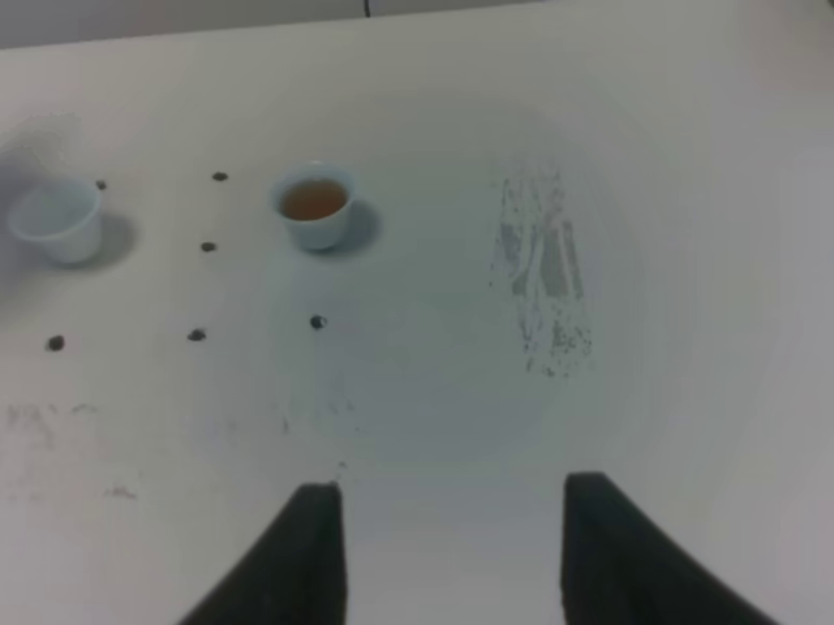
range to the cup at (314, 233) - 48.1 centimeters
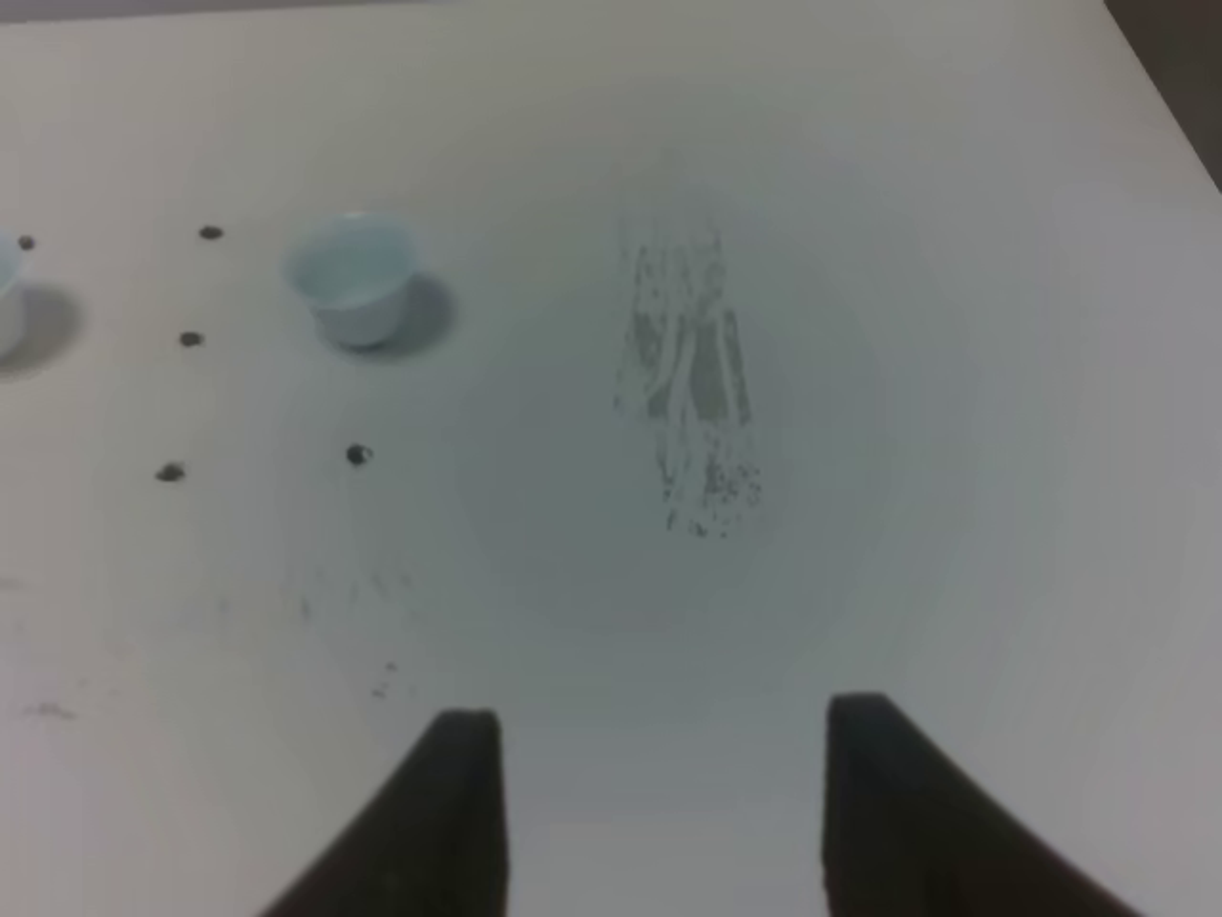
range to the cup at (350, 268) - 48.9 centimeters
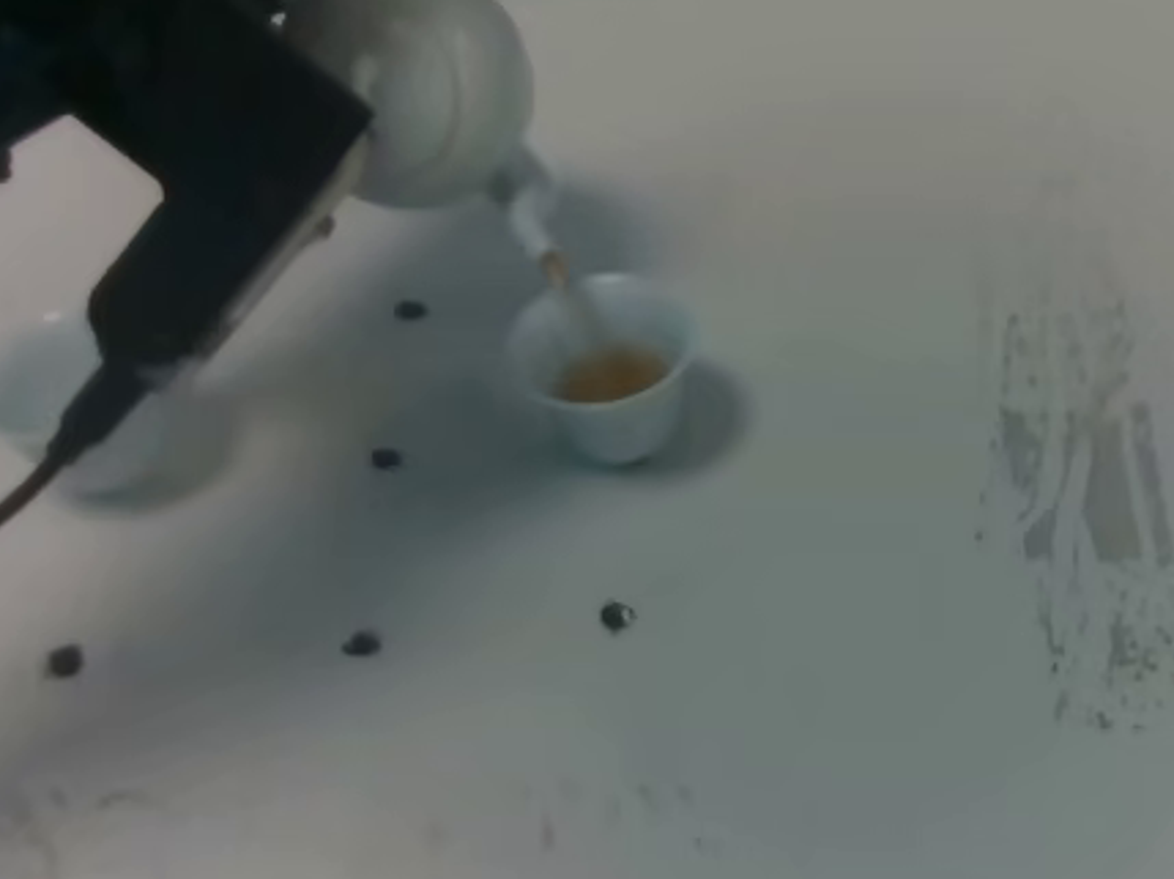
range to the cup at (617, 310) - 49.7 centimeters
